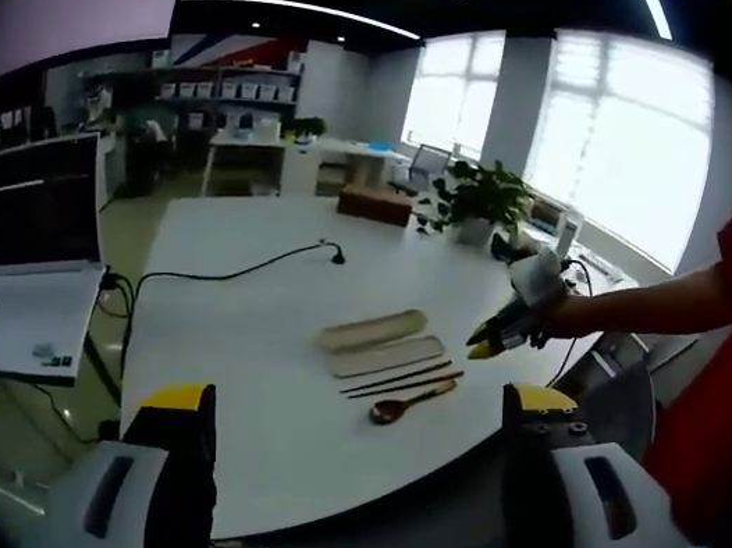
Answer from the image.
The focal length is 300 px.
Comparing the case near <373, 330> with the spoon near <409, 402>, the nearer to the camera is the spoon.
Point <130, 141> has a depth from the camera of 2.99 m.
In camera coordinates, point <375, 175> has a depth of 3.62 m.
In camera coordinates, point <337, 59> has a depth of 4.69 m.
From the viewpoint of this photo, point <276, 47> is 4.26 m away.
The distance between the lens and point <138, 117> is 2.80 m.
Point <336, 295> appears at a camera distance of 0.69 m.
